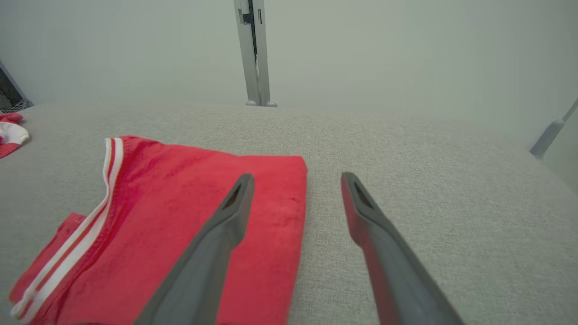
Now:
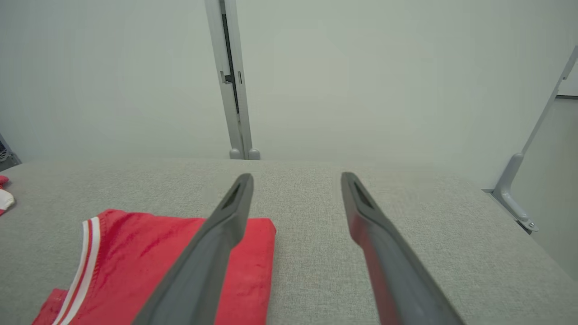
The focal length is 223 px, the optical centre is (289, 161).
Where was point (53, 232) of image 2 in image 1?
[70, 165]
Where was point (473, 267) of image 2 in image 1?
[522, 220]
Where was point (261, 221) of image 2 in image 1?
[292, 158]
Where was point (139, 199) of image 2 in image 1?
[157, 137]
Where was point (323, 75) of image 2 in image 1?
[355, 16]
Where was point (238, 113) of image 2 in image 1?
[257, 59]
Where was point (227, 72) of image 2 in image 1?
[246, 10]
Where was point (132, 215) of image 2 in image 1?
[154, 143]
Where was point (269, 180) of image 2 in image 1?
[294, 124]
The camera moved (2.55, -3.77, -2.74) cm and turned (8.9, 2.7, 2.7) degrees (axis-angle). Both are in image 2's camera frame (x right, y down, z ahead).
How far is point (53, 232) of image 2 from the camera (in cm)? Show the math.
Same point in image 1: (70, 165)
Lens distortion: too large to triangulate
Depth by eye: about 29.8 cm
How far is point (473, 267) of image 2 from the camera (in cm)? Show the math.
Same point in image 1: (522, 220)
Lens distortion: too large to triangulate
Depth by eye: about 25.2 cm
